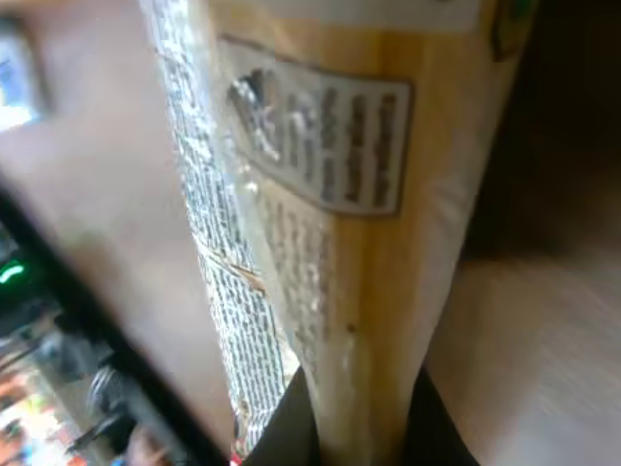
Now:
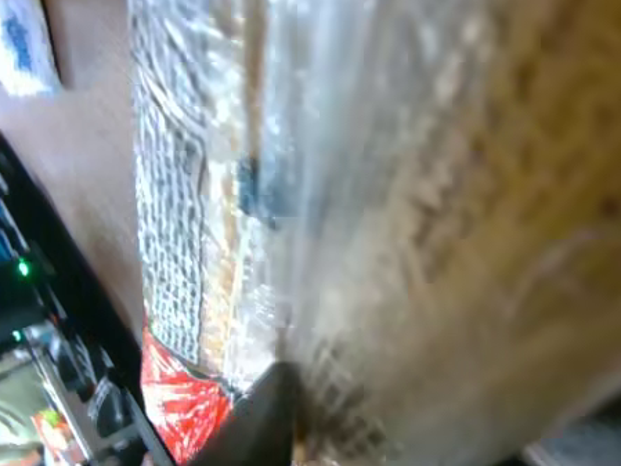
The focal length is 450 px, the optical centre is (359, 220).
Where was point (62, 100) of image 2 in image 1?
[50, 123]
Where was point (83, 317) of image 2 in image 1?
[79, 313]
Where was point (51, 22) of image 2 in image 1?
[37, 60]
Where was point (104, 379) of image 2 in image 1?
[106, 368]
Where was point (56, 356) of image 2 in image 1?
[54, 349]
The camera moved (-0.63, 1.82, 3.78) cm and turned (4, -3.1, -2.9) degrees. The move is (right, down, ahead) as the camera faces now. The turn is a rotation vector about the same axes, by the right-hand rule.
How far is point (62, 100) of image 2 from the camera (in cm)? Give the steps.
Match in image 1: (50, 123)
Lens distortion: small
Corrected for the turn = (50, 123) rotated by (-4, 3.1, 2.9) degrees = (93, 144)
Disparity in y = 144 - 100 = 44 px
Pixels from centre = 144 - 220 = -76 px
Depth = (focal length * move down - pixels from centre * move ahead) / disparity = (450 * 1.82 - (-76) * 3.78) / 44 = (819 - (-287.28)) / 44 = 1106.28 / 44 = 25.1 cm
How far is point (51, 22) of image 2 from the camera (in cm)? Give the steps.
Match in image 1: (37, 60)
Lens distortion: small
Corrected for the turn = (37, 60) rotated by (-4, 3.1, 2.9) degrees = (86, 85)
Disparity in y = 85 - 22 = 63 px
Pixels from centre = 85 - 220 = -135 px
Depth = (focal length * move down - pixels from centre * move ahead) / disparity = (450 * 1.82 - (-135) * 3.78) / 63 = (819 - (-510.3)) / 63 = 1329.3 / 63 = 21.1 cm
